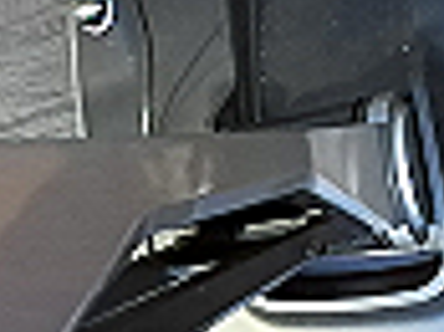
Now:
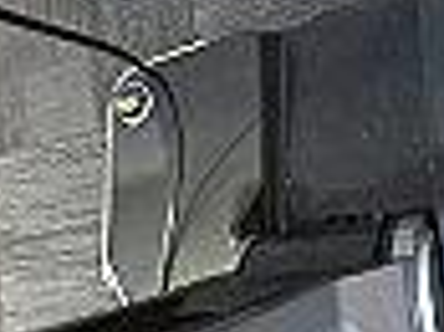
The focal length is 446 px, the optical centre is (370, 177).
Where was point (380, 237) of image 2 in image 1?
[354, 112]
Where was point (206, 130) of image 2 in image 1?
[173, 31]
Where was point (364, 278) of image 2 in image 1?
[336, 133]
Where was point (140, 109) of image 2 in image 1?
[102, 15]
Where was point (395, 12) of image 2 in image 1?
out of view
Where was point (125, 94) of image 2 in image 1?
out of view
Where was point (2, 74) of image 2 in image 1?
out of view
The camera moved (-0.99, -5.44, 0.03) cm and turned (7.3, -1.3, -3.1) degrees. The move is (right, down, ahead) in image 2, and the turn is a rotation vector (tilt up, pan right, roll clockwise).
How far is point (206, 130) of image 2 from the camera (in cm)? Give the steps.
Same point in image 1: (173, 31)
Lens distortion: small
Corrected for the turn = (173, 31) rotated by (-7.3, 1.3, 3.1) degrees = (198, 83)
Parallax in y = 83 - 130 = -47 px
Pixels from centre = 83 - 177 = -94 px
Depth = (focal length * move down - pixels from centre * move ahead) / parallax = (446 * (-5.44) - (-94) * 0.03) / (-47) = (-2426.24 - (-2.82)) / (-47) = -2423.42 / (-47) = 51.6 cm
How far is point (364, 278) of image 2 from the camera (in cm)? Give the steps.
Same point in image 1: (336, 133)
Lens distortion: small
Corrected for the turn = (336, 133) rotated by (-7.3, 1.3, 3.1) degrees = (347, 188)
Parallax in y = 188 - 278 = -90 px
Pixels from centre = 188 - 177 = 11 px
Depth = (focal length * move down - pixels from centre * move ahead) / parallax = (446 * (-5.44) - 11 * 0.03) / (-90) = (-2426.24 - 0.33) / (-90) = -2426.57 / (-90) = 27.0 cm
